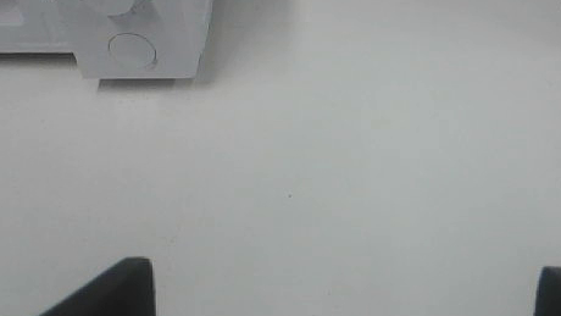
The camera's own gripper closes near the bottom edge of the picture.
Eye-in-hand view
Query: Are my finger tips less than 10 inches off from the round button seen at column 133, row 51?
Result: Nope.
